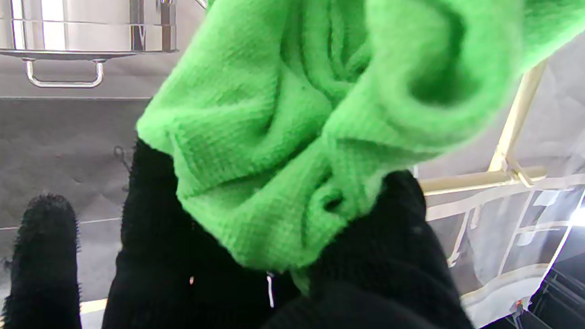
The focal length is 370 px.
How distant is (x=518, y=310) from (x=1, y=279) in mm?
1546

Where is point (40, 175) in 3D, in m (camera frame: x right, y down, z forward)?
(-0.327, 0.016, 0.432)

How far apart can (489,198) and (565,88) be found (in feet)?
1.01

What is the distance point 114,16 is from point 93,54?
5.4cm

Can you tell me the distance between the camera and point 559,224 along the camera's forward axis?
1.26 meters

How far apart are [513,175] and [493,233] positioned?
760 mm

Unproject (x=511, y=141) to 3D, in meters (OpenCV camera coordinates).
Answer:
(0.219, -0.025, 0.418)

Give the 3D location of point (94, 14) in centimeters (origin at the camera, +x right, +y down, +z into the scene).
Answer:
(-24.0, -18.3, 40.3)

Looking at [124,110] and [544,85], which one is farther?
[544,85]

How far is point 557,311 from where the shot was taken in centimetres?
369.0

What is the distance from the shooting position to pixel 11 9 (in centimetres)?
36.5

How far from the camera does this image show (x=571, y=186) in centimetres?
118.7

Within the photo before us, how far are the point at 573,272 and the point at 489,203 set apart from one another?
391.5 cm

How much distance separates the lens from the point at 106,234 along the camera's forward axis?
500mm

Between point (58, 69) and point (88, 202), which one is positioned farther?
point (88, 202)

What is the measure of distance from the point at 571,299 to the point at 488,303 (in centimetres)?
322.0

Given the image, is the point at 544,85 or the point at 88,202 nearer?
the point at 88,202

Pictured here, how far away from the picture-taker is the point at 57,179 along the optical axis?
44.3 centimetres

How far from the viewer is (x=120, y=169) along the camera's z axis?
475 millimetres

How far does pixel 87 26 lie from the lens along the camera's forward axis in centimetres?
40.3

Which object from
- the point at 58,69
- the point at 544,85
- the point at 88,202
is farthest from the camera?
the point at 544,85

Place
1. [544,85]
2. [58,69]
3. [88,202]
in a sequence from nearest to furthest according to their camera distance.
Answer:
[58,69] → [88,202] → [544,85]

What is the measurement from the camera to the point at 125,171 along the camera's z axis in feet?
1.57
